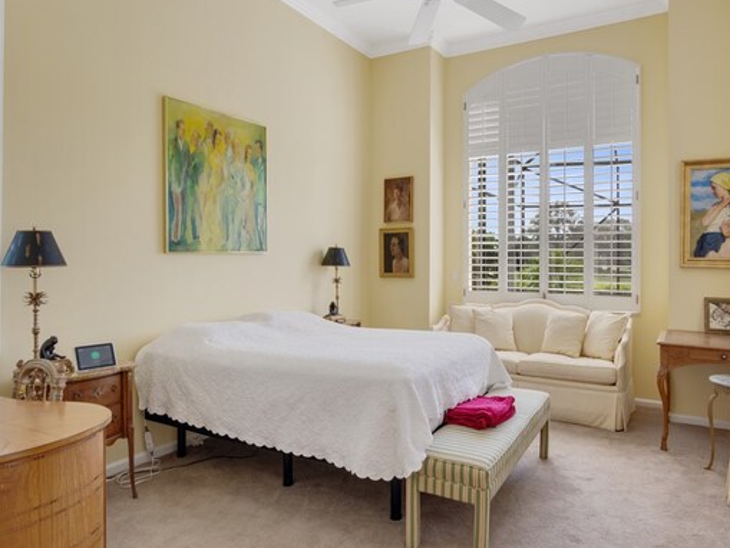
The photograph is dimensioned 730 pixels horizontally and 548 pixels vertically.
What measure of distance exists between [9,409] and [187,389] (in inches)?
55.2

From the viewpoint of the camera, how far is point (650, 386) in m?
4.99

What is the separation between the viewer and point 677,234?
14.6ft

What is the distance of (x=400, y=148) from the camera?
602 cm

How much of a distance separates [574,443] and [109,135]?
406 centimetres

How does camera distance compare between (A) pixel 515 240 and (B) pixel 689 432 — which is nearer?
(B) pixel 689 432

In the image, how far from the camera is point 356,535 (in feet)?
9.05

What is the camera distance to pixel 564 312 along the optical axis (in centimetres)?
514

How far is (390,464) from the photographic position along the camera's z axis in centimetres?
263

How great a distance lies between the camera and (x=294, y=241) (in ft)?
16.8

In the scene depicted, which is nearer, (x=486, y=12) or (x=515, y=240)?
(x=486, y=12)

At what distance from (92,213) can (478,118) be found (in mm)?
4175

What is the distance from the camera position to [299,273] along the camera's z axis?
519cm

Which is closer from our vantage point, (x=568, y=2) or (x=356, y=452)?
(x=356, y=452)

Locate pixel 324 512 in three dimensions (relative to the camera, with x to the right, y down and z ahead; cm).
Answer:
(-22, 134, 301)

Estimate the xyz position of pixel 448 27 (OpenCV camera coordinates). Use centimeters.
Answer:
(91, -267, 554)

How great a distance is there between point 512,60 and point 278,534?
514cm

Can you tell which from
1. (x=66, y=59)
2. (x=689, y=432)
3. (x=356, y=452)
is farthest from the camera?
(x=689, y=432)

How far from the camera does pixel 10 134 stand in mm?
2994

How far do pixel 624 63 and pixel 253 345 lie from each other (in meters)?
4.49

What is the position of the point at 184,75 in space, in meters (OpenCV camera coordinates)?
(-1.37, -1.51, 3.98)

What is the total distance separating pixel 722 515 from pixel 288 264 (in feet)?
12.4

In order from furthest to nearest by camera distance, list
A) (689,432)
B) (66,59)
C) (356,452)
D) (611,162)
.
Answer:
1. (611,162)
2. (689,432)
3. (66,59)
4. (356,452)
